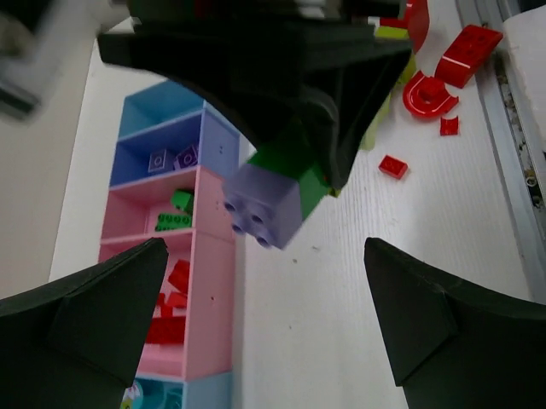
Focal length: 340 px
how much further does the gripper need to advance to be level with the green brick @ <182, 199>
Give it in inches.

7.9 in

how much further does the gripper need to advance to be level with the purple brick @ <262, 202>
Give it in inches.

0.4 in

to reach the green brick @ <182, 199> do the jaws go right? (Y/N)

N

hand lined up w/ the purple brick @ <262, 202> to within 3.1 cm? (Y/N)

Y

